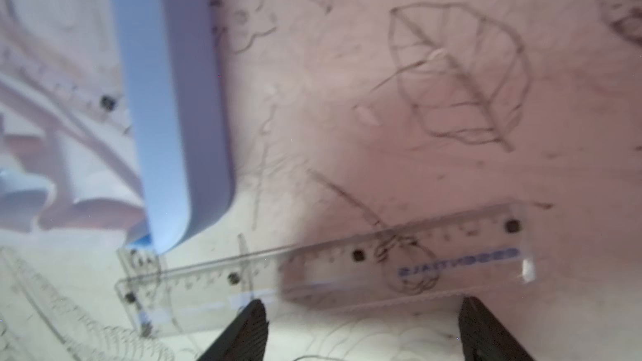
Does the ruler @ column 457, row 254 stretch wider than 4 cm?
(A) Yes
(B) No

(B)

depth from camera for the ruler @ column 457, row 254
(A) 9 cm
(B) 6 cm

(A)

